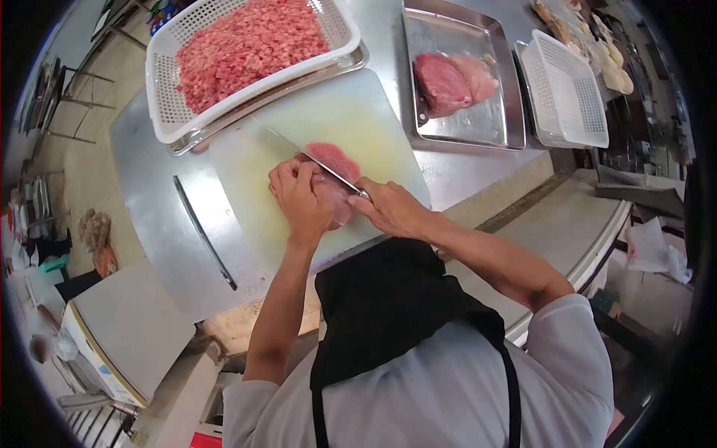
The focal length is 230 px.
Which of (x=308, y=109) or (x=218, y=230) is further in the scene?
(x=218, y=230)

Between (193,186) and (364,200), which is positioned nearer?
(364,200)

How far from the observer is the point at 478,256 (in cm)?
27.8

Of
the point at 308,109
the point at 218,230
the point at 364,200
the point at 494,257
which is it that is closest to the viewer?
the point at 494,257

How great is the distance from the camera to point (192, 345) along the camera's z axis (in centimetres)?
114.0

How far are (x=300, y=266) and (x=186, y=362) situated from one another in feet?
4.986

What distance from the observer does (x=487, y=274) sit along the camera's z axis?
0.916 ft

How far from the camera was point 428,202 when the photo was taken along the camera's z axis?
47.0 cm

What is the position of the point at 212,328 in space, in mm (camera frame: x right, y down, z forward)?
(-1102, 890, 1426)

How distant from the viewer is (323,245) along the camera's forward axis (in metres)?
0.490

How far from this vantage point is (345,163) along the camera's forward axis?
43.3 centimetres

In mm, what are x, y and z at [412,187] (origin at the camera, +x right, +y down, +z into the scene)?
(127, -60, 455)

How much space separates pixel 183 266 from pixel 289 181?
407 mm

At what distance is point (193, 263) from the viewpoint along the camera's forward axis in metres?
0.470

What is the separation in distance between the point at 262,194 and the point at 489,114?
58.8 centimetres

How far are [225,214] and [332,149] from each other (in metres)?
0.277

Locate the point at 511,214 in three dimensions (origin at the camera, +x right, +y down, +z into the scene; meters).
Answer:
(1.075, -0.015, 1.261)

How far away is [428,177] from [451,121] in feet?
0.500

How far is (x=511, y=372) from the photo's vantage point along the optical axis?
130 mm

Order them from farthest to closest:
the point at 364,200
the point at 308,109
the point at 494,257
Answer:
the point at 308,109 → the point at 364,200 → the point at 494,257

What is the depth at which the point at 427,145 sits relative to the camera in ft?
1.576

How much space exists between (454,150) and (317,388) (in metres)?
0.525
